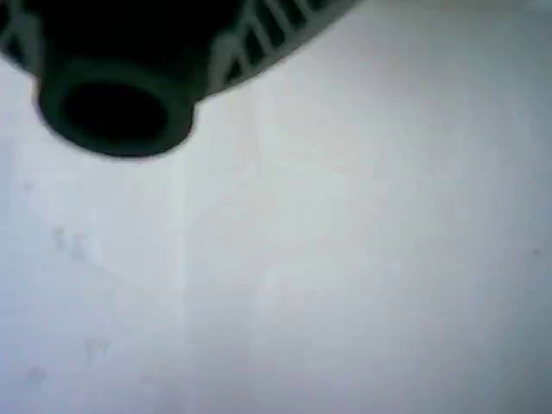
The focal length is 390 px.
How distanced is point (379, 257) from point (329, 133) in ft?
0.26

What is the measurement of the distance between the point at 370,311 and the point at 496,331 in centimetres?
8.1

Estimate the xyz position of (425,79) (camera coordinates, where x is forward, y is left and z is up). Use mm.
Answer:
(196, -77, 60)

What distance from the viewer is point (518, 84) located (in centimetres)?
19.7

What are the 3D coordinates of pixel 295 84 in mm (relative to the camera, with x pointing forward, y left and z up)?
(197, -12, 59)

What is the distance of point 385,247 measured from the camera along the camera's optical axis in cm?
22.6

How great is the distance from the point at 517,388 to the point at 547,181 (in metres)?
0.14

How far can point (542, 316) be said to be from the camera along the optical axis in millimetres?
242

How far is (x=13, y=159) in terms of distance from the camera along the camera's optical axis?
210 millimetres

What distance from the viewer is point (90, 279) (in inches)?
9.17

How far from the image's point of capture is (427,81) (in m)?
0.20

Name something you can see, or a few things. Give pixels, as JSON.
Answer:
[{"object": "dark sleeve", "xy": [116, 108]}]

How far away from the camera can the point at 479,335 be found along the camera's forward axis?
246 mm

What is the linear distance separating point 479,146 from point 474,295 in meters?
0.09

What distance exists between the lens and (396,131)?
20.5 cm
